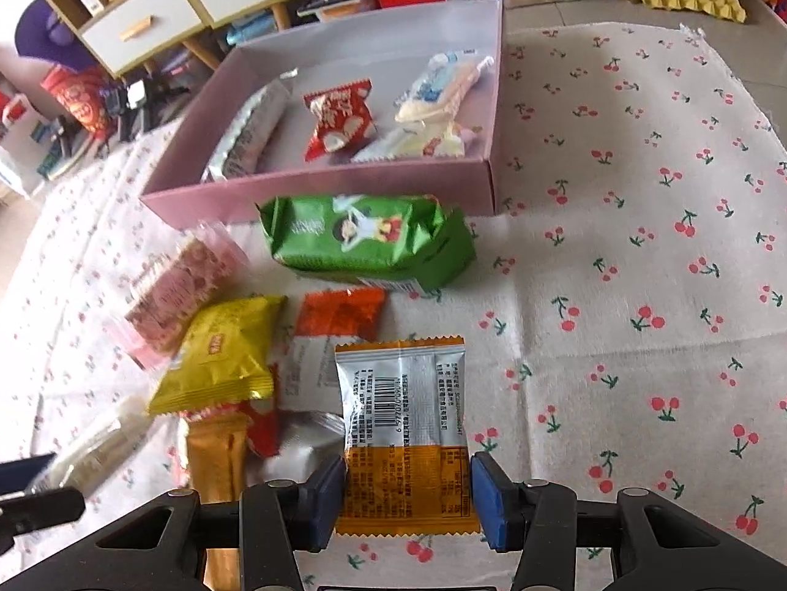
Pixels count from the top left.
Question: Measure the width of the green pack @ (x=368, y=237) from the image. (in cm)
Answer: 3.8 cm

Question: distance camera the yellow pack @ (x=224, y=354)
(in cm)
Answer: 21.4 cm

Question: Is it the silver-and-orange packet @ (x=401, y=415) or the cherry-print tablecloth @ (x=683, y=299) that's farther from the camera?
Answer: The cherry-print tablecloth

Question: How far does the golden bar lie from the point of view of this shot in cm?
Answer: 19.9 cm

Question: Compute the depth of the pink box in camera coordinates. (in cm)
Answer: 23.4 cm

Question: Who's closer to the camera, the orange packet @ (x=340, y=311) or the green pack @ (x=368, y=237)?
Answer: The green pack

